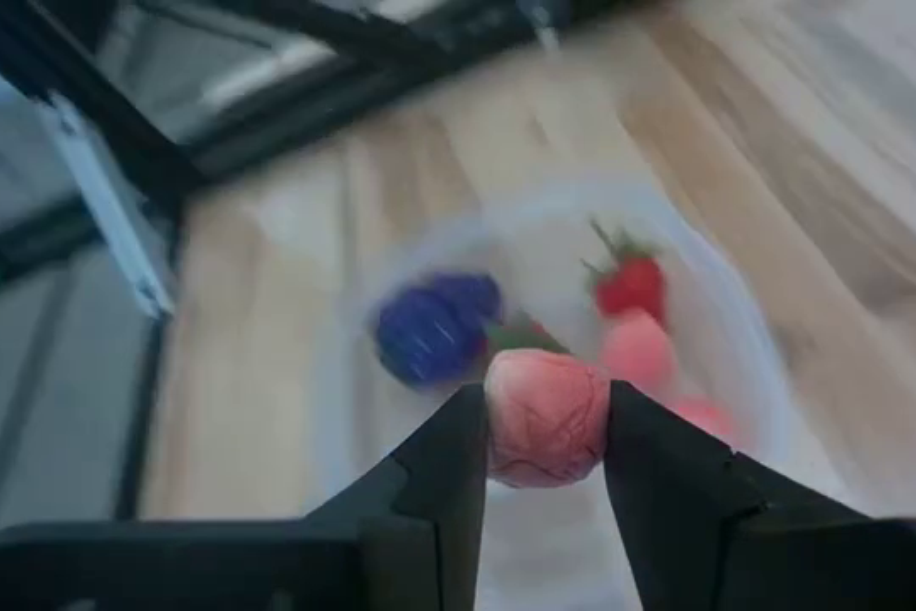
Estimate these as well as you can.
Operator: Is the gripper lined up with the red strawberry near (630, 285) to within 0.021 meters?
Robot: no
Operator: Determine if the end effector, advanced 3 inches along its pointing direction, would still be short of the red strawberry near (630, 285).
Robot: yes
